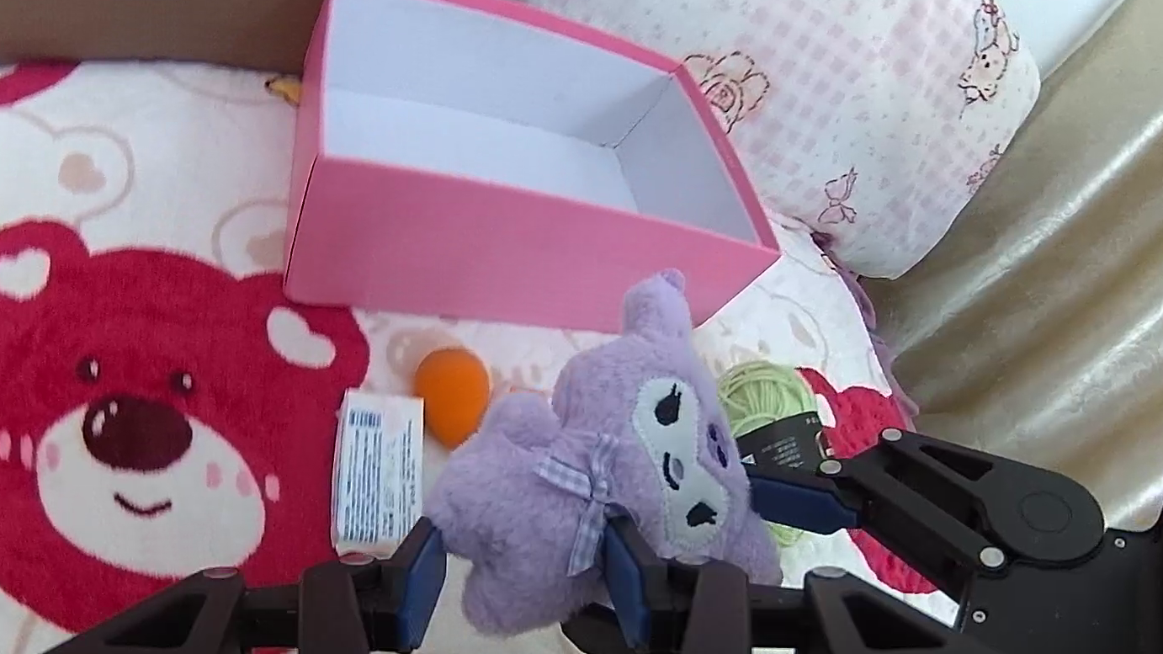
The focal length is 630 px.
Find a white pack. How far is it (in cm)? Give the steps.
Pixel: (378, 477)
Opposite edges: (333, 472), (422, 474)
Apparent size = √((422 − 333)² + (474 − 472)²) = 89 px
True size ≈ 4.3 cm
Distance = focal length × true size ÷ apparent size = 630 × 4.3 ÷ 89 = 30.4 cm
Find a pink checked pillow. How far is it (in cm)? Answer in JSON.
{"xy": [811, 52], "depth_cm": 46.3}
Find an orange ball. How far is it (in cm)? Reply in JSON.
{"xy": [454, 406], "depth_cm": 32.0}
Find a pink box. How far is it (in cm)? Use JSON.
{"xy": [517, 254], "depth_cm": 32.5}
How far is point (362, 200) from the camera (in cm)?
26.8
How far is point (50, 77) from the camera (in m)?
0.306
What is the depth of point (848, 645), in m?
0.068
